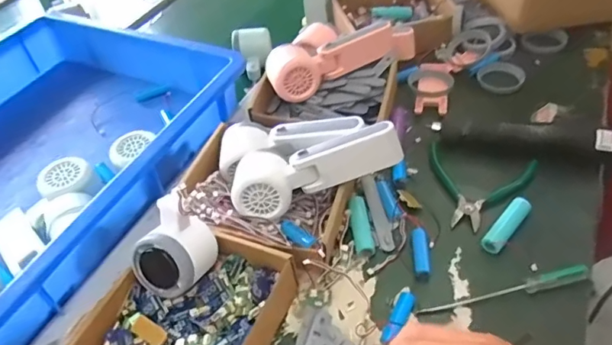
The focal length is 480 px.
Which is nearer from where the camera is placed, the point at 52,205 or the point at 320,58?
the point at 52,205

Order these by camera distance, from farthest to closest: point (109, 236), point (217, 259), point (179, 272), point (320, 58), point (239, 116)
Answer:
1. point (239, 116)
2. point (320, 58)
3. point (109, 236)
4. point (217, 259)
5. point (179, 272)

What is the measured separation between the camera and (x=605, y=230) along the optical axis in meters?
1.044

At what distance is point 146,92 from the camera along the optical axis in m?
0.683

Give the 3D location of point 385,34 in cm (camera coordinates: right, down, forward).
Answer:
(10.1, -17.5, 60.7)

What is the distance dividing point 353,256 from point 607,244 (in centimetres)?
86.3

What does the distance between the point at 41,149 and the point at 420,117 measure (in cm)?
50.0

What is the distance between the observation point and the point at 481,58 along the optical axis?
0.649 meters

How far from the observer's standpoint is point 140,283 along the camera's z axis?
416 millimetres

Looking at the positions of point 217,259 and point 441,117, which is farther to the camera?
point 441,117

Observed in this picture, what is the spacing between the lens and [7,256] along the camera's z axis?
49.5 cm

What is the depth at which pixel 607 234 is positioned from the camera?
1.044 metres

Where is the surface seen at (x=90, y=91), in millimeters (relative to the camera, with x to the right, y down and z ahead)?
(-317, -119, 701)

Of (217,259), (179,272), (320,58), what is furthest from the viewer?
(320,58)

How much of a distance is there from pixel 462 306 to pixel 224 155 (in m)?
0.279

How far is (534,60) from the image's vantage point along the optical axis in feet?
2.156

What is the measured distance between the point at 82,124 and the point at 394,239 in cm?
45.6

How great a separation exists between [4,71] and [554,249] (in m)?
0.753

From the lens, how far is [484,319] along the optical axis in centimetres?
41.7

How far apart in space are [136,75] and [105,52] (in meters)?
0.058

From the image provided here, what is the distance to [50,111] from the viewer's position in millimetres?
683

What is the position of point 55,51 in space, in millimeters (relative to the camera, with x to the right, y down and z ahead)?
(-392, -189, 745)

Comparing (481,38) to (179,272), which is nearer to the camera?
(179,272)
